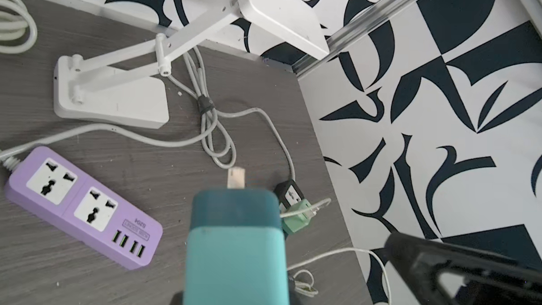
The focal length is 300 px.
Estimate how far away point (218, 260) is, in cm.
7.1
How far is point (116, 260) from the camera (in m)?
0.330
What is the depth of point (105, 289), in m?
0.322
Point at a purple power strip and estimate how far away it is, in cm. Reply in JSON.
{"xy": [47, 187], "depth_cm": 29.1}
